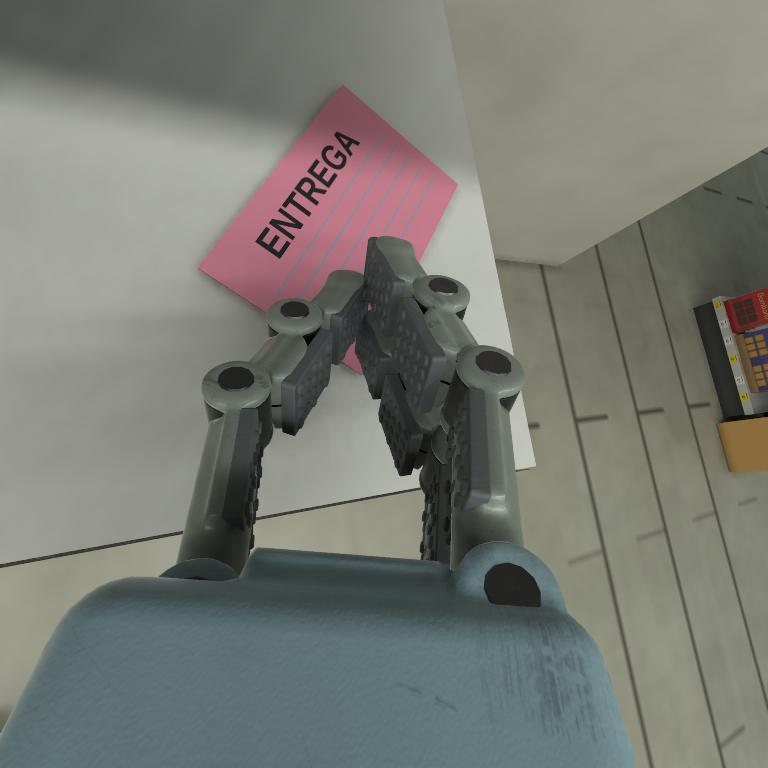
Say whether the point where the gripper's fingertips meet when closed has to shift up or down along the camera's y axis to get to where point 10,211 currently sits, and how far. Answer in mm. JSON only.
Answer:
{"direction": "up", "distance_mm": 32}

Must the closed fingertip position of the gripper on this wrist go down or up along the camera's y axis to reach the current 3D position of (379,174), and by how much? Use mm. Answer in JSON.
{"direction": "up", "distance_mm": 78}

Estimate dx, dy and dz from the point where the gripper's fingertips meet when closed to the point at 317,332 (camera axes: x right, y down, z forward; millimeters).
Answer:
(-12, 10, -22)

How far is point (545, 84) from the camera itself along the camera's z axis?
3.080 ft

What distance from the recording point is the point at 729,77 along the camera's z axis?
995 mm

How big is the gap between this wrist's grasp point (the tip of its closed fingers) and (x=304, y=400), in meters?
0.046

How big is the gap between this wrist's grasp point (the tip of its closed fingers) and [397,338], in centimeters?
3.3

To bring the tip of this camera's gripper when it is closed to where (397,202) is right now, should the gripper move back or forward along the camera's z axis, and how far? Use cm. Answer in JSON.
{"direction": "forward", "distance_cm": 7.6}

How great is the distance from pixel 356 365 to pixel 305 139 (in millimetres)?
107

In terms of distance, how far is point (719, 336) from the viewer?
7.474 ft

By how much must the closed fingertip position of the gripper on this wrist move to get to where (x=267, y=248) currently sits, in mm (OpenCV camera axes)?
(-41, -31, 39)

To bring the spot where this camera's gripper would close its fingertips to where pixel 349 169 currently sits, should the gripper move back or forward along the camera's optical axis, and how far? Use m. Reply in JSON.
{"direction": "forward", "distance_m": 0.067}

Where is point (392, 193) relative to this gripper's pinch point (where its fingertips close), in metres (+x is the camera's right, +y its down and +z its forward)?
(0.011, -0.070, 0.076)

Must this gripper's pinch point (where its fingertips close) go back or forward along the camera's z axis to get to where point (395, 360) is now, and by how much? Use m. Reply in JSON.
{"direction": "back", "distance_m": 0.025}

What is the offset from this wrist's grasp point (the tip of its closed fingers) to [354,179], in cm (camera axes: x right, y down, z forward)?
(-0.8, -7.2, 6.7)

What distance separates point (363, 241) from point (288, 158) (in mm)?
48

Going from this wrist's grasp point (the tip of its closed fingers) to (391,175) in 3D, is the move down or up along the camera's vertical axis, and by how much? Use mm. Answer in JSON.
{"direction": "up", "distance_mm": 79}

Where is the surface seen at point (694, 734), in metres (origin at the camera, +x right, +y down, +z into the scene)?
(1.175, 1.326, 1.691)

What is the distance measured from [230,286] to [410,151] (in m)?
0.125

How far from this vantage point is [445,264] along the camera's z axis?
229 millimetres
